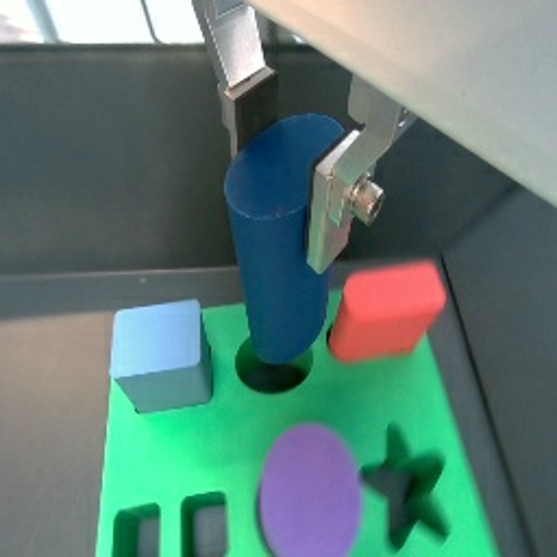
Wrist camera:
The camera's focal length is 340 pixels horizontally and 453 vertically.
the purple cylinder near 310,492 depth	163 mm
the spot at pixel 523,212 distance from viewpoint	296 mm
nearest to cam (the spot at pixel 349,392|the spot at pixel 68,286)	The spot at pixel 349,392
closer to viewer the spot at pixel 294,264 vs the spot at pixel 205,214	The spot at pixel 294,264
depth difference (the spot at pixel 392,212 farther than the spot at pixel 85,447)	56 mm
